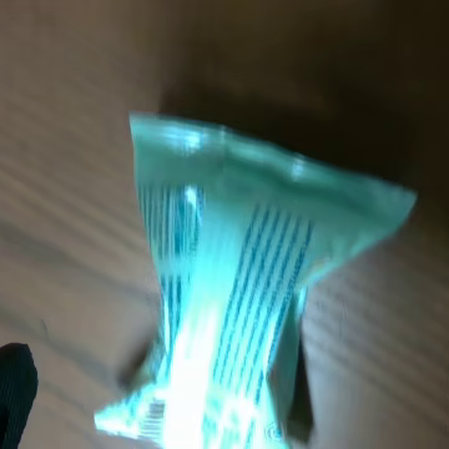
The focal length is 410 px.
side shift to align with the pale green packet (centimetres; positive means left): -1.1
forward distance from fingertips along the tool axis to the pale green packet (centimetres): 3.4
